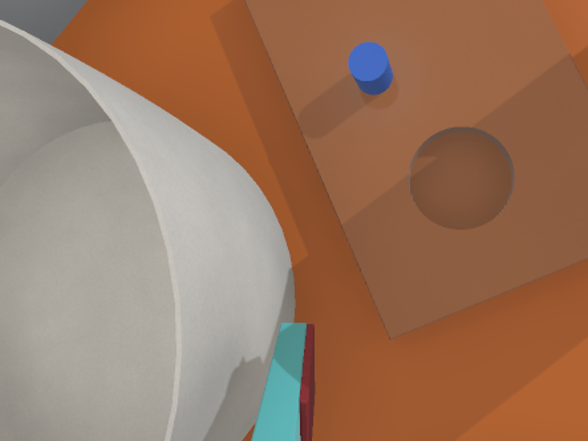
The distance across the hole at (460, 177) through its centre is 3 centimeters.
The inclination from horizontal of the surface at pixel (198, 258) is 89 deg.
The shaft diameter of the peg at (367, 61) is 1 centimeter.
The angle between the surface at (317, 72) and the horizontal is 0 deg.
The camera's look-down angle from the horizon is 73 deg.
